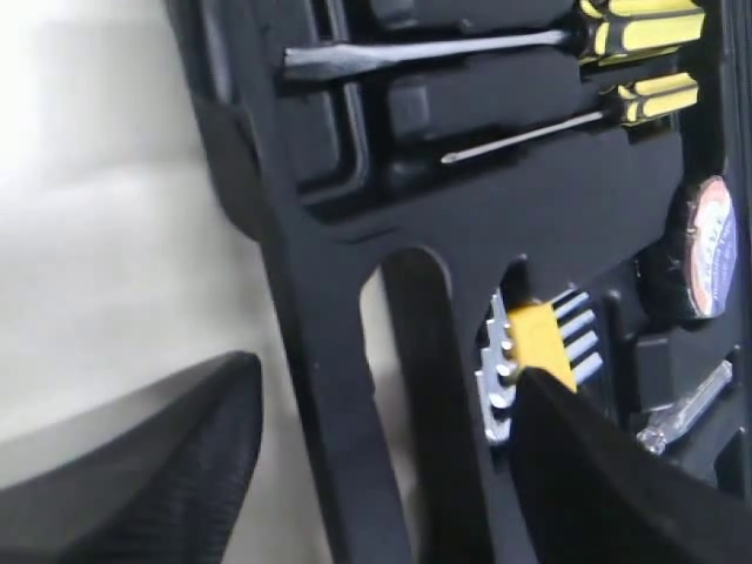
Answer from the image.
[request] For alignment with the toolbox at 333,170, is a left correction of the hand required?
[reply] Yes.
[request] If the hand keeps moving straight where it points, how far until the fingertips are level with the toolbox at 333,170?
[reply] About 27 mm along the axis.
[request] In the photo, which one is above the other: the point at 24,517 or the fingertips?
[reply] In the photo, the fingertips are above the point at 24,517.
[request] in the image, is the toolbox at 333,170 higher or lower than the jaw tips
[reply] In the image, the toolbox at 333,170 appears higher than the jaw tips.
